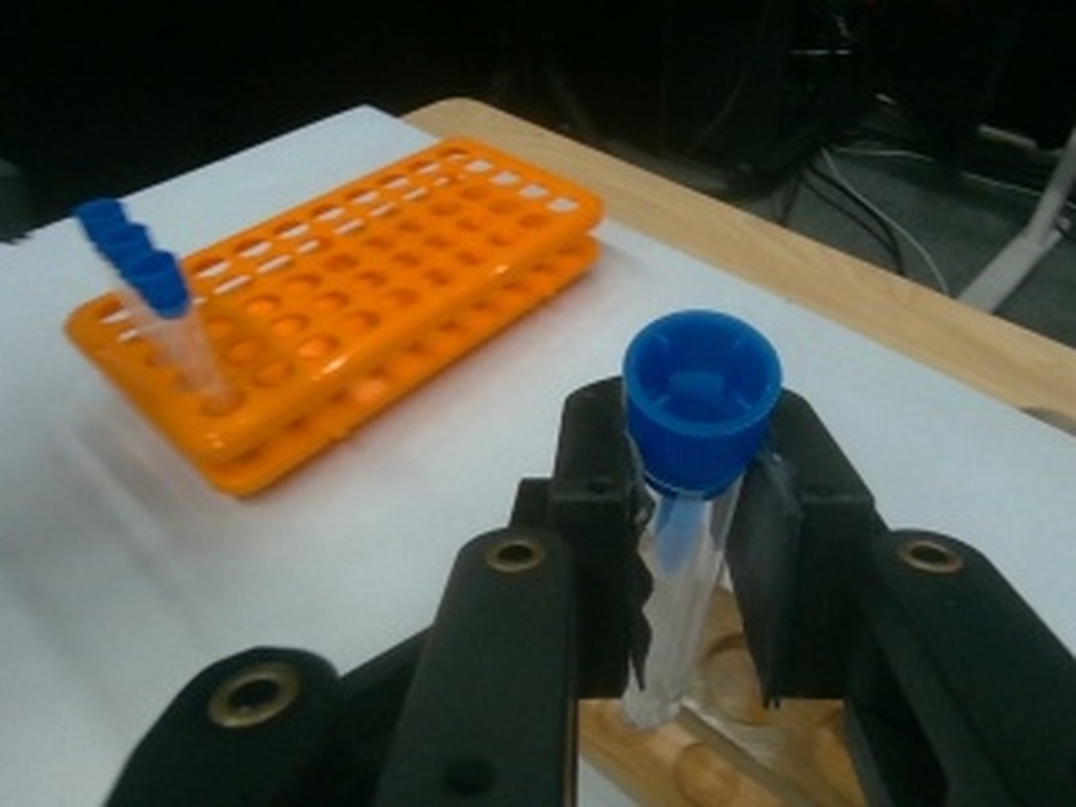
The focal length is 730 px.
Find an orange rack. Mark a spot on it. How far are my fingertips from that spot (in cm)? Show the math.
Where the fingertips would meet: at (665, 445), depth ≈ 11.2 cm
Orange rack: at (354, 294), depth ≈ 34.1 cm
Ahead = object depth - fingertip depth = 34.1 - 11.2 = 22.9 cm
Right of the fingertips ≈ -12.7 cm
Down from the fingertips ≈ -5.7 cm
Straight-line distance = sqrt(ahead^2 + right^2 + down^2) = sqrt(22.9^2 + (-12.7)^2 + (-5.7)^2) = 26.8 cm
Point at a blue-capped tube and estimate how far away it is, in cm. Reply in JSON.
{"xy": [701, 361], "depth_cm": 8.3}
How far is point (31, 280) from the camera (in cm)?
42.4
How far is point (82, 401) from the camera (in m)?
0.35
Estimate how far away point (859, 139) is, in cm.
196.6
